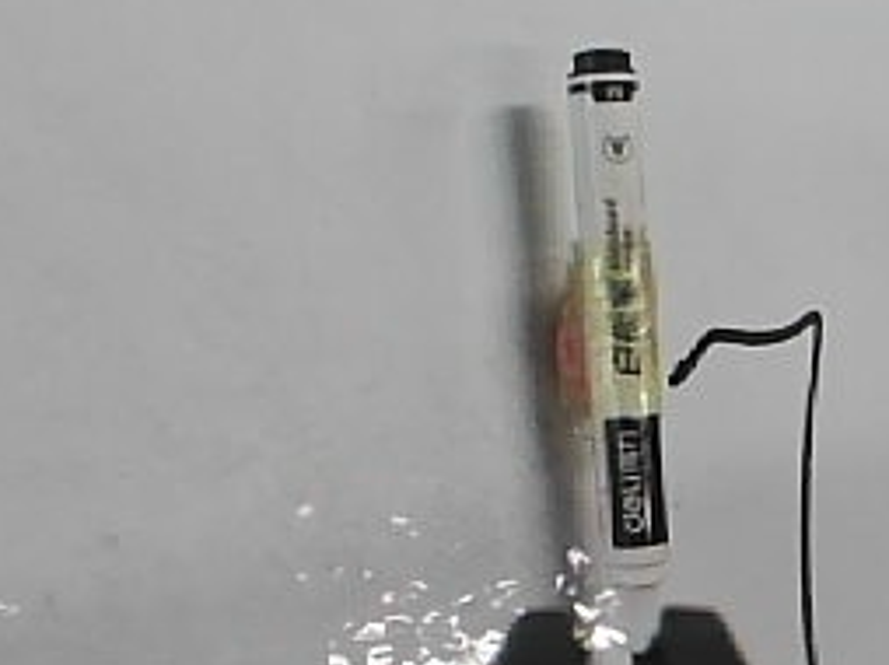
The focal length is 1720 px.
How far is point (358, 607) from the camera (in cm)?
35.8
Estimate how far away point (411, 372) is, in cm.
37.1
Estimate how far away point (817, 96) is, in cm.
46.5
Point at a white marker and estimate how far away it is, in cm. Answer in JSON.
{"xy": [603, 89], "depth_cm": 36.9}
